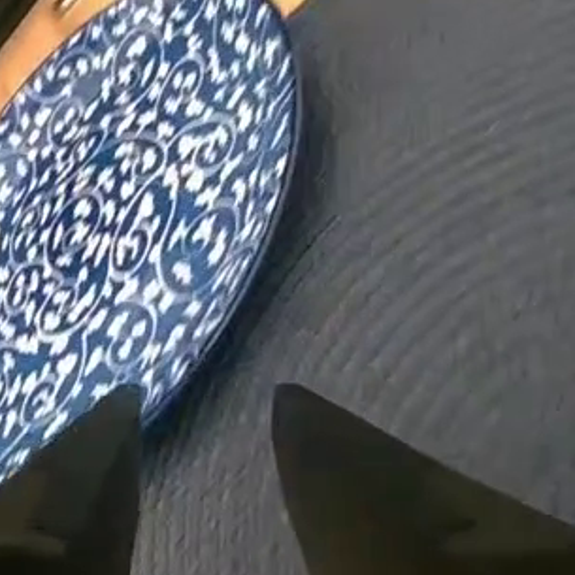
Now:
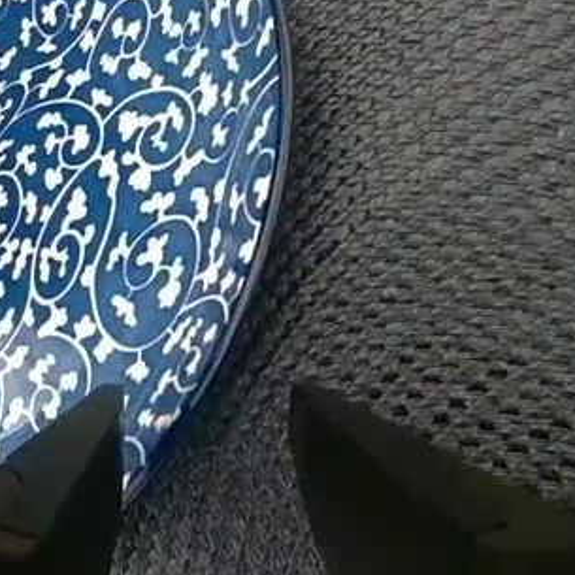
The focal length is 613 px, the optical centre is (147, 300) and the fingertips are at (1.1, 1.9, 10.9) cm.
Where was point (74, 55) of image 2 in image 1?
[143, 103]
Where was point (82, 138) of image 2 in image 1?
[149, 160]
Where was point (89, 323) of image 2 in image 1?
[155, 286]
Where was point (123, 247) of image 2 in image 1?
[181, 230]
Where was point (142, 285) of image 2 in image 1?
[196, 252]
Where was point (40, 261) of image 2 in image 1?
[117, 249]
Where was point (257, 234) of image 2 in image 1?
[273, 197]
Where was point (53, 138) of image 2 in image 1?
[127, 162]
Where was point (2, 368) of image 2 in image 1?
[85, 330]
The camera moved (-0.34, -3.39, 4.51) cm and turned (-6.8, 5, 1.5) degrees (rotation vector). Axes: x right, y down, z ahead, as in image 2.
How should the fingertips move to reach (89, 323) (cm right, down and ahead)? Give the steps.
In image 1: (155, 286)
Lens distortion: small
Corrected for the turn = (155, 286) rotated by (6.8, -5, -1.5) degrees = (100, 213)
Disparity in y = 213 - 323 = -110 px
Pixels from centre = 213 - 300 = -87 px
Depth = (focal length × move down - pixels from centre × move ahead) / disparity = (613 × (-3.39) - (-87) × 4.51) / (-110) = (-2078.07 - (-392.37)) / (-110) = -1685.7 / (-110) = 15.3 cm
Right of the camera = (x - centre x) × depth / focal length = (89 - 147) × 15.3 / 613 = -1.4 cm
Down from the camera = (y - centre y) × depth / focal length = (323 - 300) × 15.3 / 613 = 0.6 cm
Offset = (right, down, depth) - fingertips = (-1.4, 0.6, 15.3) - (1.1, 1.9, 10.9) = (-2.5, -1.3, 4.4) cm
Is that point where the fingertips would close? no
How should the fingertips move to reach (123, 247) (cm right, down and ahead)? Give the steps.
In image 1: (181, 230)
Lens distortion: small
Corrected for the turn = (181, 230) rotated by (6.8, -5, -1.5) degrees = (125, 155)
Disparity in y = 155 - 247 = -92 px
Pixels from centre = 155 - 300 = -145 px
Depth = (focal length × move down - pixels from centre × move ahead) / disparity = (613 × (-3.39) - (-145) × 4.51) / (-92) = (-2078.07 - (-653.95)) / (-92) = -1424.12 / (-92) = 15.5 cm
Right of the camera = (x - centre x) × depth / focal length = (123 - 147) × 15.5 / 613 = -0.6 cm
Down from the camera = (y - centre y) × depth / focal length = (247 - 300) × 15.5 / 613 = -1.3 cm
Offset = (right, down, depth) - fingertips = (-0.6, -1.3, 15.5) - (1.1, 1.9, 10.9) = (-1.7, -3.2, 4.6) cm
Is that point where the fingertips would close? no
